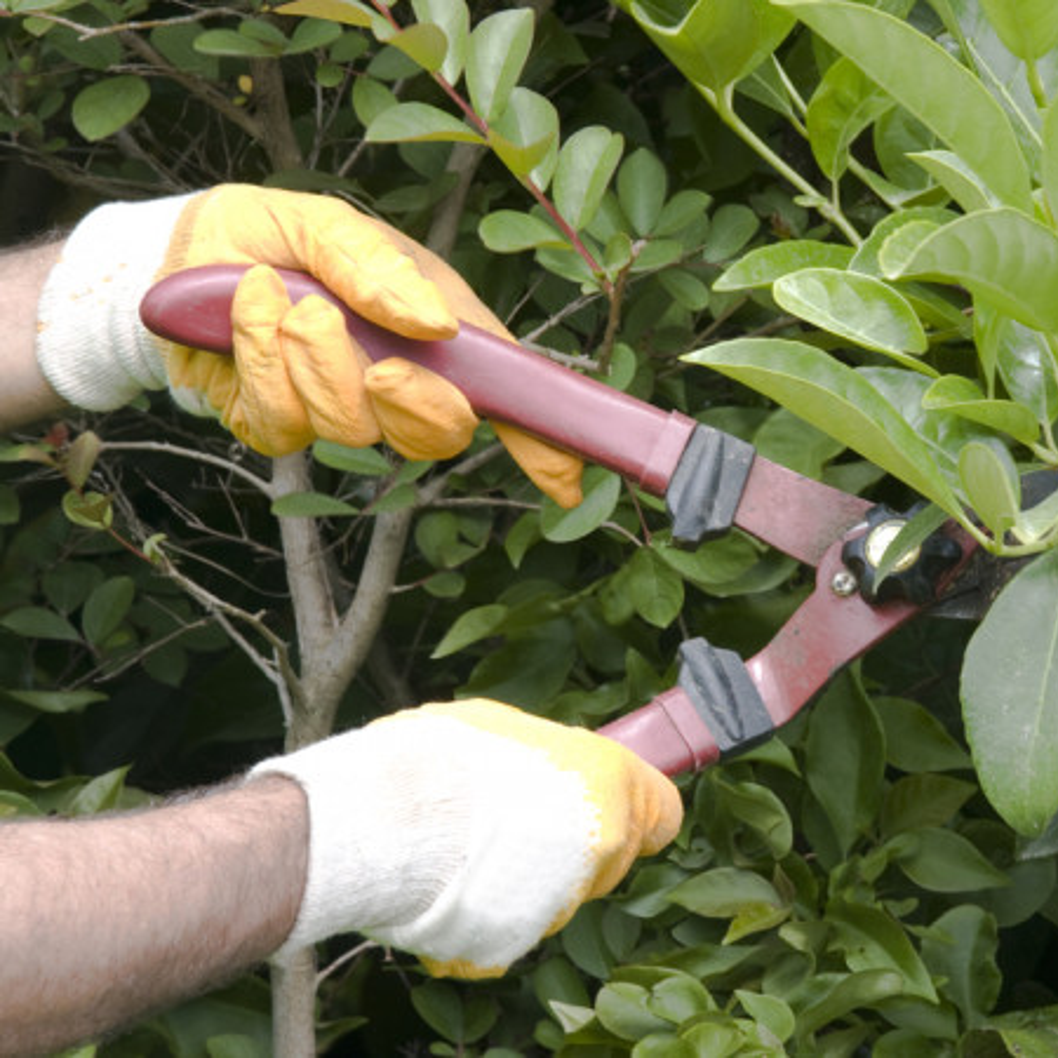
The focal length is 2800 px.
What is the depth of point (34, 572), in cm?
142.4
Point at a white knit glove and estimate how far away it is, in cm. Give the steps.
Location: (469, 831)
Edge pixels: (313, 849), (680, 802)
Size in pixels = sqrt((680 - 313)^2 + (849 - 802)^2) = 370 px
True size: about 13.1 cm
Distance = focal length * true size / size in pixels = 2800 * 13.1 / 370 = 99.1 cm
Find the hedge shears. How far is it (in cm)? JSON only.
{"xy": [859, 525], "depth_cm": 104.1}
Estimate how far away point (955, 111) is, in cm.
84.4
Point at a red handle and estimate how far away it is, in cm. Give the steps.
Location: (461, 365)
Edge pixels: (156, 285), (682, 445)
Size in pixels = sqrt((682 - 156)^2 + (445 - 285)^2) = 550 px
True size: about 20.9 cm
Distance = focal length * true size / size in pixels = 2800 * 20.9 / 550 = 106.4 cm
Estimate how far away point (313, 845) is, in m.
0.974
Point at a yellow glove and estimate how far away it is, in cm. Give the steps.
Location: (278, 335)
Edge pixels: (57, 269), (579, 461)
Size in pixels = sqrt((579 - 57)^2 + (461 - 269)^2) = 556 px
True size: about 21.7 cm
Distance = focal length * true size / size in pixels = 2800 * 21.7 / 556 = 109.3 cm
